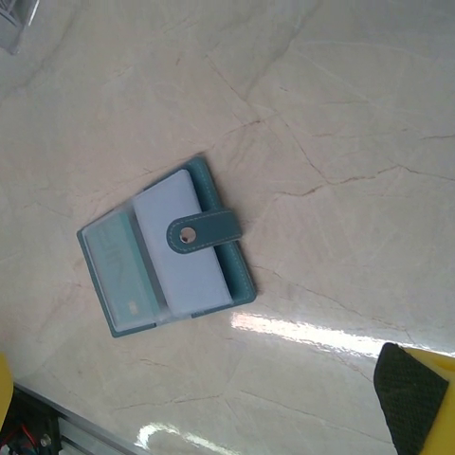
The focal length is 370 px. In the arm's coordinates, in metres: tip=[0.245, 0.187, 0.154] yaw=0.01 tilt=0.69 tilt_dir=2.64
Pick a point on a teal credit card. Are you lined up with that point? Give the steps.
Teal credit card: pixel (133, 305)
Going straight down, the gripper lands at: (346, 259)
Offset right in the picture ≈ -0.163 m
Offset up in the picture ≈ -0.056 m
Picture right, in the arm's axes = (cos(yaw), sin(yaw)) = (cos(0.01), sin(0.01)) = (1.000, 0.010)
Picture up, in the arm's axes = (-sin(yaw), cos(yaw)) = (-0.010, 1.000)
Move = offset right × picture right + offset up × picture up = -0.163 × (1.000, 0.010) + (-0.056) × (-0.010, 1.000) = (-0.162, -0.058) m
Goal = tip + move = (0.245, 0.187) + (-0.162, -0.058) = (0.083, 0.129) m
Length of the move = √((-0.162)² + (-0.058)²) = 0.172 m
Lined up (within 0.02 m)? 0.172 ≥ 0.02, so no
